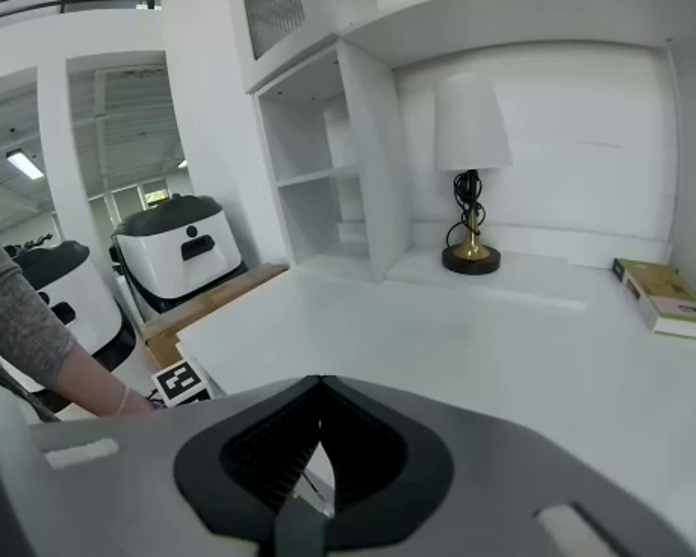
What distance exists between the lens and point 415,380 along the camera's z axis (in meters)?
0.274

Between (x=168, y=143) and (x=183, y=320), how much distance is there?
15.537ft

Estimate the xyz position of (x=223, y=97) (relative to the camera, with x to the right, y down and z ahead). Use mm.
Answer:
(-602, -900, 839)

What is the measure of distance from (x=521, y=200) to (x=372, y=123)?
1.274 feet

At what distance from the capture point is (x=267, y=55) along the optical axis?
36.1 cm

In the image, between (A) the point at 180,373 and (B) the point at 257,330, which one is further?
(B) the point at 257,330

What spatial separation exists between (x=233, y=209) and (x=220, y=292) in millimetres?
636

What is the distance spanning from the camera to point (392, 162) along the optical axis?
49.2cm

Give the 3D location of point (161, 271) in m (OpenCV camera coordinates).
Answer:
(-0.784, -0.020, 0.782)

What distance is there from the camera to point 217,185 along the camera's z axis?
1.207m

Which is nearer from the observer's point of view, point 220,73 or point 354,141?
point 354,141

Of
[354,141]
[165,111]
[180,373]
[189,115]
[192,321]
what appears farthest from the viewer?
[165,111]

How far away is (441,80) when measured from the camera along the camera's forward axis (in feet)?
1.068

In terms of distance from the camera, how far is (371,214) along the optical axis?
44.4 cm

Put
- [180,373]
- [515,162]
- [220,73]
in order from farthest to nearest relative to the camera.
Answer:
1. [220,73]
2. [515,162]
3. [180,373]

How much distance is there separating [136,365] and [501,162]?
1270 mm

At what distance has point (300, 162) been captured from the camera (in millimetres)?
603

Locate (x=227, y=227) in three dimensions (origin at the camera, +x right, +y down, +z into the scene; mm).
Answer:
(-614, -258, 1056)

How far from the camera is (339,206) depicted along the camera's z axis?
0.775 meters

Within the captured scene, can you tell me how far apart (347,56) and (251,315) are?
1.803 ft

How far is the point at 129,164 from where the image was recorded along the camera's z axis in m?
3.078

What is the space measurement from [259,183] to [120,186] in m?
5.332
